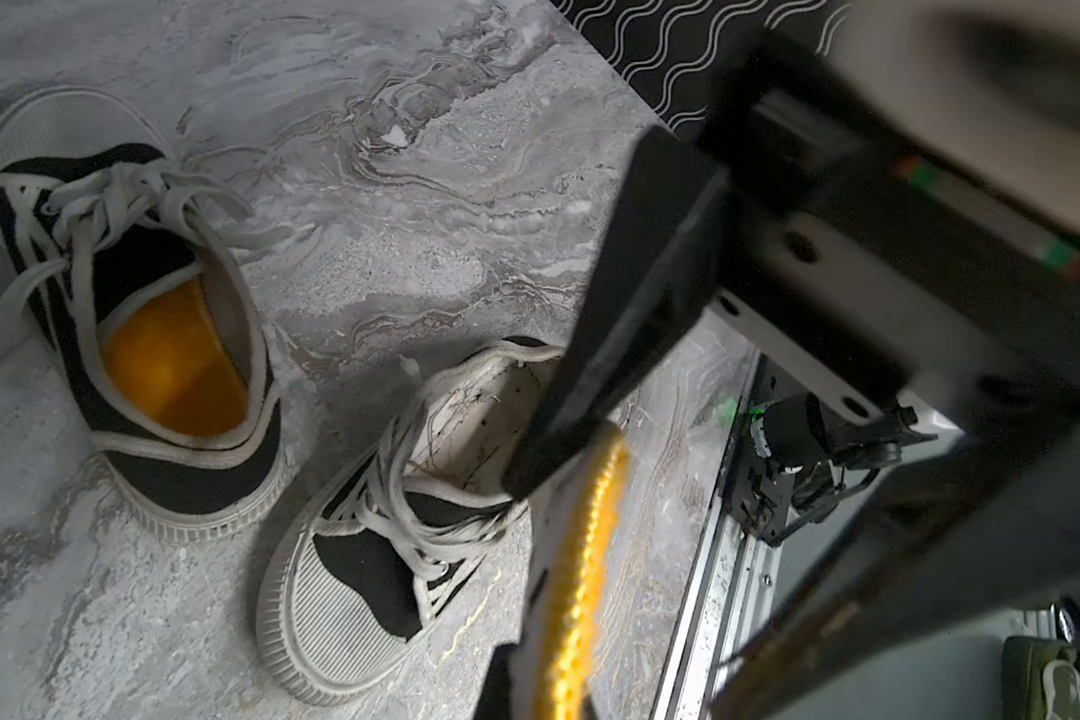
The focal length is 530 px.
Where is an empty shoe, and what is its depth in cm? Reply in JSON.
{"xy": [403, 518], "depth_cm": 26.2}
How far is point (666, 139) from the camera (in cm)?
11.4
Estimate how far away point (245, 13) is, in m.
0.39
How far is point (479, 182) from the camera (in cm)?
45.6
